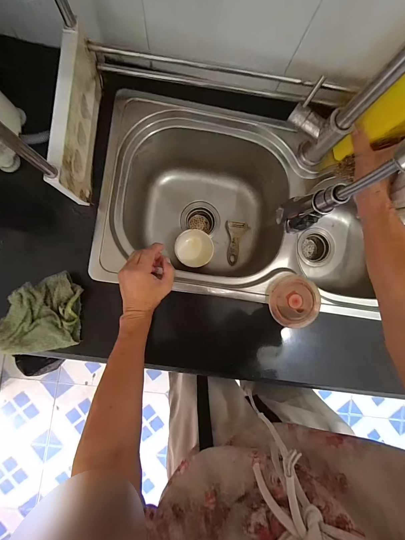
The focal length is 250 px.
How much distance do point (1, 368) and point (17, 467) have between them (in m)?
0.51

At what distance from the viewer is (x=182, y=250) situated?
620mm

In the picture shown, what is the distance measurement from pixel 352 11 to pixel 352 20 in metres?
0.01

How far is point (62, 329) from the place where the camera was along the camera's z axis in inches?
17.41

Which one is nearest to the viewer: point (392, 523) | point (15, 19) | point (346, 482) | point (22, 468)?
point (392, 523)

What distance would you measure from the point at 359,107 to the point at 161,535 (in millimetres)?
548

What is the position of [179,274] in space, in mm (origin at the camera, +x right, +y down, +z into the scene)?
(-47, 9, 511)

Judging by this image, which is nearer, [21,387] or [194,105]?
[194,105]

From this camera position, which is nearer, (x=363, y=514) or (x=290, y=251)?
(x=363, y=514)

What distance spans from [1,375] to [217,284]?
133.8 centimetres

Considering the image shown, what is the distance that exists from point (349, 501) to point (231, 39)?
682 millimetres

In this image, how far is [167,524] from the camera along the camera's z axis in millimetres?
215

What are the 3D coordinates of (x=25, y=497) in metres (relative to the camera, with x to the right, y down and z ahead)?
(-0.922, 1.185, 1.294)

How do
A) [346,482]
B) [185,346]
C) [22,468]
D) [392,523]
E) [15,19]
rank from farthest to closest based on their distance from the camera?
[22,468], [185,346], [15,19], [346,482], [392,523]

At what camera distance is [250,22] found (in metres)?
0.44

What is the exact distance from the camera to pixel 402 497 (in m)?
0.19

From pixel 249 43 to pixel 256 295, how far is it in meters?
0.48

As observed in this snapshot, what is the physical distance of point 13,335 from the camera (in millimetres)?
414

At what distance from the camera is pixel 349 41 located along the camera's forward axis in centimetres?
39.0

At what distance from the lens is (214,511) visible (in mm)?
234

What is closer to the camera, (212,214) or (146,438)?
(212,214)

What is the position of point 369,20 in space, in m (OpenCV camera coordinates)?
(0.242, -0.363, 0.361)

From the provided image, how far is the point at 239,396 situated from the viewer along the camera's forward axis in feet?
1.60
